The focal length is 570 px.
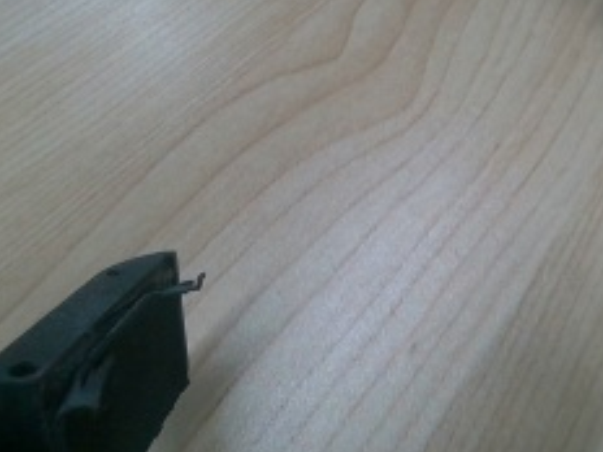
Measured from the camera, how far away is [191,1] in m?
0.165

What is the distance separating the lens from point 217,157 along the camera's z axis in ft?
0.448

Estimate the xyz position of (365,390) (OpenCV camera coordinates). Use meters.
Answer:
(0.012, 0.032, 0.106)

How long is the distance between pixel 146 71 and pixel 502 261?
101mm

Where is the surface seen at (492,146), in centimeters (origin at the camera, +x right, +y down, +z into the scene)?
(4.7, -1.9, 13.4)

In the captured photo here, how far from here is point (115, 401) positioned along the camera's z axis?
73mm

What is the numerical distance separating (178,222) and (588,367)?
9.1cm

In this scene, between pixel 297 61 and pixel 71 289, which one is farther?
pixel 297 61

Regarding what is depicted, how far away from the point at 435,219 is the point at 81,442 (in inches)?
3.33

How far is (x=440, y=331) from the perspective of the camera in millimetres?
111

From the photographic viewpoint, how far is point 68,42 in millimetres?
159

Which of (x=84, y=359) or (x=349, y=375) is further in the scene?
(x=349, y=375)

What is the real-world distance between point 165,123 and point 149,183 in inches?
0.69

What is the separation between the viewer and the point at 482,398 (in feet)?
0.340

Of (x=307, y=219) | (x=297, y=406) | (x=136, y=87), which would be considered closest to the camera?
(x=297, y=406)

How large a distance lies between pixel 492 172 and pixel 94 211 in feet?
0.299

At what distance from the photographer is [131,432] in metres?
0.076

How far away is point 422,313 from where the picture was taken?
0.113 m

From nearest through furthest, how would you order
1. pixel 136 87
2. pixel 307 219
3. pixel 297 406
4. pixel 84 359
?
pixel 84 359
pixel 297 406
pixel 307 219
pixel 136 87

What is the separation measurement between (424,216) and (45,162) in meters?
0.089

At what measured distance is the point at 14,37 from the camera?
0.529 feet

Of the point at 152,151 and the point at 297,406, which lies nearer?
the point at 297,406

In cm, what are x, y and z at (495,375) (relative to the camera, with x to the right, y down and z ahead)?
(3.8, 2.9, 10.6)
